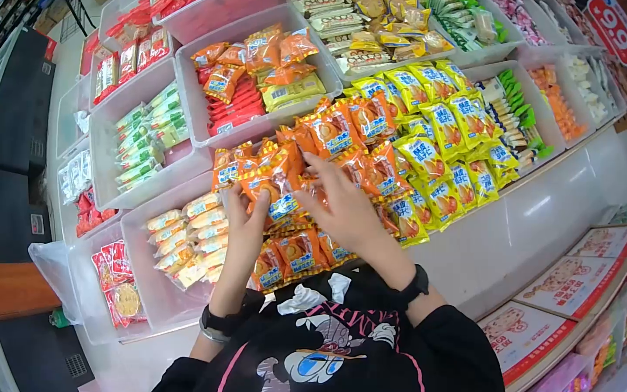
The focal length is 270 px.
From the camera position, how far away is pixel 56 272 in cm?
67.7

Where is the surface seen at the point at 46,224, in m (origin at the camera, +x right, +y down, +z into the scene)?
(-2.414, 0.173, 1.523)

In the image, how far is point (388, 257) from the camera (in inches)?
12.53

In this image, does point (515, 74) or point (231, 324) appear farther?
point (515, 74)

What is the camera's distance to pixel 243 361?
0.692 ft

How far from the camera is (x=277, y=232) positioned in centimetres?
49.1

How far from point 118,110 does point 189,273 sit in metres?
0.53

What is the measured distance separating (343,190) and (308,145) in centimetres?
15.0

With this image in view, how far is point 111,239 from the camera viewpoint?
63.3cm

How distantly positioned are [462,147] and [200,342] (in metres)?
0.55

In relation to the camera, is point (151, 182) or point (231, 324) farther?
point (151, 182)

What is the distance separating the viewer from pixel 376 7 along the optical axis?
521mm

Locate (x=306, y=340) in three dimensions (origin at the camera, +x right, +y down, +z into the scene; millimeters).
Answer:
(-6, 158, 266)

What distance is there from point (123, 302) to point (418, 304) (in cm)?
76.5

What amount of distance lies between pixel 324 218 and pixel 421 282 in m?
0.14

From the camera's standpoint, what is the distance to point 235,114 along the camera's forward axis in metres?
0.56

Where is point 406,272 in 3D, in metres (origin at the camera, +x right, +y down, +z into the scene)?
(0.119, 0.093, 0.315)

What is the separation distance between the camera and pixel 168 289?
61.3 cm

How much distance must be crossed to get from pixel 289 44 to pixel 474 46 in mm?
512

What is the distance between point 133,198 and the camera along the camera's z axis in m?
0.54
